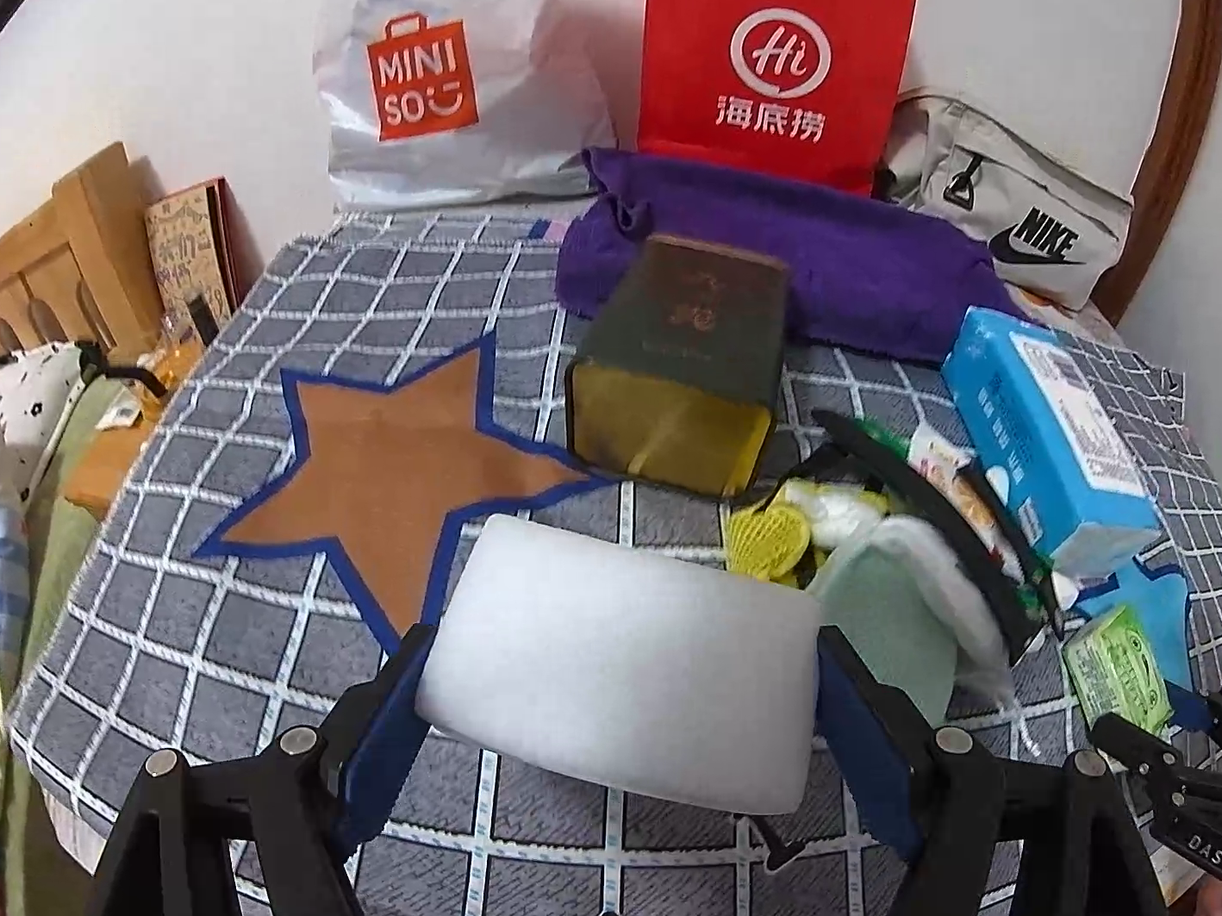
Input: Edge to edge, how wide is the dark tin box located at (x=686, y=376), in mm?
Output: 76 mm or so.
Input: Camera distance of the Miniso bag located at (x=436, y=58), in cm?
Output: Maybe 26.0 cm.
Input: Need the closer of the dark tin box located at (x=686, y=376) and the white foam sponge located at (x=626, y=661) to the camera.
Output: The closer one is the white foam sponge.
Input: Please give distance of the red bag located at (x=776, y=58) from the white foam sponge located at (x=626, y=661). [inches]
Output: About 18.3 in apart.
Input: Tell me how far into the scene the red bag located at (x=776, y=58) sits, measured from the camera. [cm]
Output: About 31.6 cm.
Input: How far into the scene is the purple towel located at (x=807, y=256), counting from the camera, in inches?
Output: The purple towel located at (x=807, y=256) sits about 14.5 in away.
